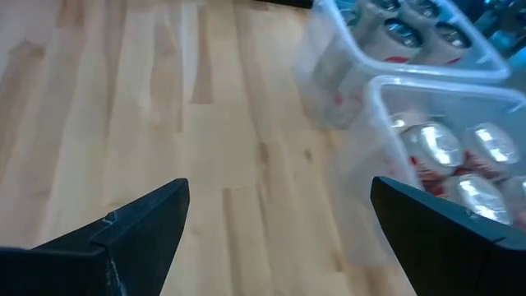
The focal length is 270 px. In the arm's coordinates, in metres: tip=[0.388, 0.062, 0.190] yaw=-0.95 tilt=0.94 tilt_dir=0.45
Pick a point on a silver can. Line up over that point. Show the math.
Silver can: pixel (393, 46)
Where the gripper would land: (224, 267)
Offset right in the picture ≈ 0.160 m
Offset up in the picture ≈ 0.222 m
Picture right, in the arm's axes = (cos(yaw), sin(yaw)) = (cos(-0.95), sin(-0.95)) = (0.582, -0.813)
Picture up, in the arm's axes = (-sin(yaw), cos(yaw)) = (0.813, 0.582)
Move = offset right * picture right + offset up * picture up = 0.160 * (0.582, -0.813) + 0.222 * (0.813, 0.582) = (0.274, -0.001) m
Goal = tip + move = (0.388, 0.062) + (0.274, -0.001) = (0.662, 0.061) m
Length of the move = sqrt(0.274^2 + (-0.001)^2) = 0.274 m
Lined up to begin with (within 0.02 m)? 0.274 >= 0.02, so no
